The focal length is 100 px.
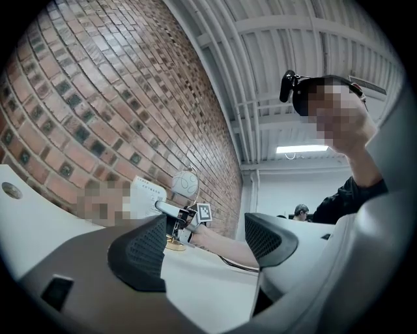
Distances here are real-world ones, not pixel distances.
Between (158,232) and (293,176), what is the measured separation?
11.891ft

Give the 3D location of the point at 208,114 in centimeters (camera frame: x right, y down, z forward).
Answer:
(3.9, -53.8, 100.1)

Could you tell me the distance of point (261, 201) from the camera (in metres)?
2.534

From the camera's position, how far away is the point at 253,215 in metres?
0.080

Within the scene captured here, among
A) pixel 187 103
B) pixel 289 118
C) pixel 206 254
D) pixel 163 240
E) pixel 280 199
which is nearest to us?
pixel 163 240

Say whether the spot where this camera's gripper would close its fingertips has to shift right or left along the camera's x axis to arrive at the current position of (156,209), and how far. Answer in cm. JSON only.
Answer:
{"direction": "left", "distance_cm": 15.9}

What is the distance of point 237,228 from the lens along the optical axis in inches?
97.52

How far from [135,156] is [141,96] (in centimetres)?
28.6

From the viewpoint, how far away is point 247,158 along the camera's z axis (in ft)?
7.886

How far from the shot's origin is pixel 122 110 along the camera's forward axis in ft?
0.987

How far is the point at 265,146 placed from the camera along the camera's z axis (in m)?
2.483

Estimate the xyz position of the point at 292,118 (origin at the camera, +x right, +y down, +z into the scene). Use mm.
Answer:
(1734, -905, 1459)

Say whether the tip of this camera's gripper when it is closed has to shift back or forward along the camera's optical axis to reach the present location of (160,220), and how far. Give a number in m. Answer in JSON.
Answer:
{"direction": "back", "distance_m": 0.035}

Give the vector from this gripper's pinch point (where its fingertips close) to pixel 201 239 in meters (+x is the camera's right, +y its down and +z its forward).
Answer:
(-0.022, 0.192, 0.162)

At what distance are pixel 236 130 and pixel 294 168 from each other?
2.008 meters

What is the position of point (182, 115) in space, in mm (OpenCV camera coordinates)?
(-159, -337, 627)

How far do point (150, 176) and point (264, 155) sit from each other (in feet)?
10.254

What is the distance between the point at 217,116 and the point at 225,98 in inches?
33.54

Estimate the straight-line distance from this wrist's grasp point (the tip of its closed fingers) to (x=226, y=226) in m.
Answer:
1.760

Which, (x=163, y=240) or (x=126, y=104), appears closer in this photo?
(x=163, y=240)

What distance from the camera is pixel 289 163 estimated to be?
2293 mm

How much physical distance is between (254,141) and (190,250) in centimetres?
226.6

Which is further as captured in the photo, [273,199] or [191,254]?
[273,199]

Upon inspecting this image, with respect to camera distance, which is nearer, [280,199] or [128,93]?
[128,93]

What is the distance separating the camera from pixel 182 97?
62.2 centimetres

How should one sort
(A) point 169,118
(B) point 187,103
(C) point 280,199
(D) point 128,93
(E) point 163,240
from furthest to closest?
(C) point 280,199 → (B) point 187,103 → (A) point 169,118 → (D) point 128,93 → (E) point 163,240

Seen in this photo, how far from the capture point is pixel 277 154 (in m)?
2.519
